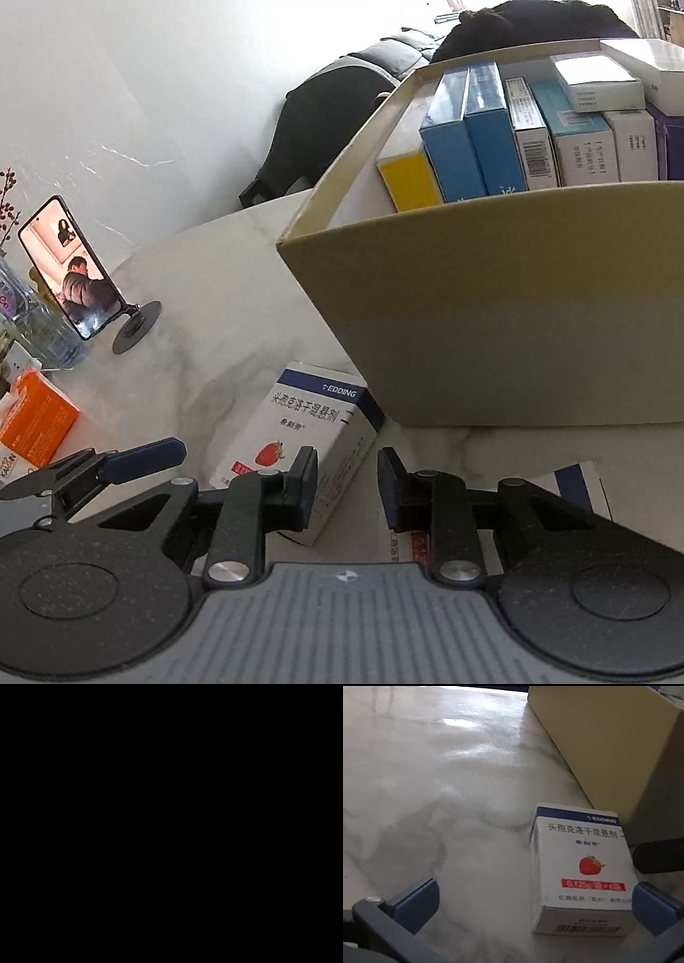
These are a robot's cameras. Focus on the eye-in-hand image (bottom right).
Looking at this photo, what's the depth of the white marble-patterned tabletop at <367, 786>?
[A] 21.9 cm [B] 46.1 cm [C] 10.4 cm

[A]

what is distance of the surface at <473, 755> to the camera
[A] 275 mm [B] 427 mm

[A]

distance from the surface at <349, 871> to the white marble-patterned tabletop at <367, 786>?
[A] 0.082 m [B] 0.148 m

[A]

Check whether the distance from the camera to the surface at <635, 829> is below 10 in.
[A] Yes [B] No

[A]

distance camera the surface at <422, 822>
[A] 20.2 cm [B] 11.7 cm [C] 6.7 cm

[A]

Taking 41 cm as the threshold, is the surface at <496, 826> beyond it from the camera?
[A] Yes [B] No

[B]

